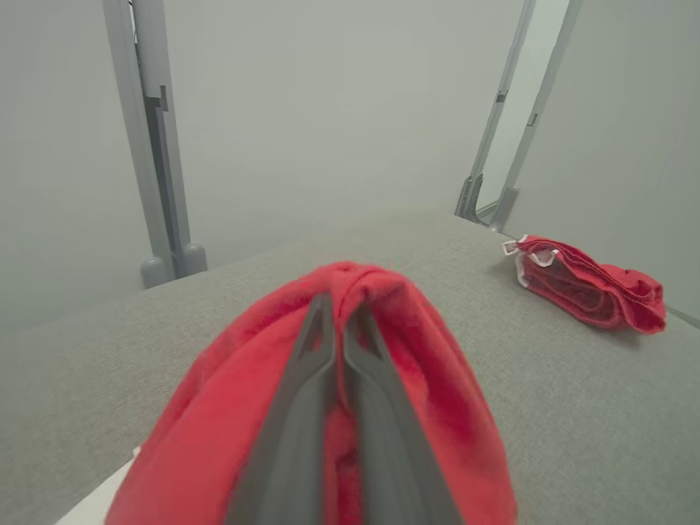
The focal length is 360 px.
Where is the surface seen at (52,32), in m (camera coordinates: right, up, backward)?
(-0.341, 0.266, -0.397)

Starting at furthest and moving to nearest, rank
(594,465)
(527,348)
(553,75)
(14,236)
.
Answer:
(553,75)
(14,236)
(527,348)
(594,465)

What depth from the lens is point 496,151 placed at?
1.162 m

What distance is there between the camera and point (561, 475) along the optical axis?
234 millimetres

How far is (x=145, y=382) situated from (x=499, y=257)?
1.444 feet

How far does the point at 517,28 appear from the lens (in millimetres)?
1008

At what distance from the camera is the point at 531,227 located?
3.622ft

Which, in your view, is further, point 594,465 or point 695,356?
point 695,356

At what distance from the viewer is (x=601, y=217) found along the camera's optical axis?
968 mm

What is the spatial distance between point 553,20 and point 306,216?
859mm

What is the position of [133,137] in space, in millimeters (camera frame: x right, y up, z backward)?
(-311, 179, -507)

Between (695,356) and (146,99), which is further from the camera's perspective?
(146,99)

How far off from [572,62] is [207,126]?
92.3 centimetres

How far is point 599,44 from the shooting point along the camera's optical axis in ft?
2.881

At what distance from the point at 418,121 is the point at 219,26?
0.539m

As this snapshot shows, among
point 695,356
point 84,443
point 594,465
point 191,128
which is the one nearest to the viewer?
point 84,443

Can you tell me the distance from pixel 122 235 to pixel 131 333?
33.1 centimetres

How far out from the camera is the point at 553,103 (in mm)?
980

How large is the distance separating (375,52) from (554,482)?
2.508ft

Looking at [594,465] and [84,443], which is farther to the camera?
[594,465]

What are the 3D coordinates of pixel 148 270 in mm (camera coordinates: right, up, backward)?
(-343, -14, -598)

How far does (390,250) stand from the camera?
1.546ft

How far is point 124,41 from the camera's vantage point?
0.453m
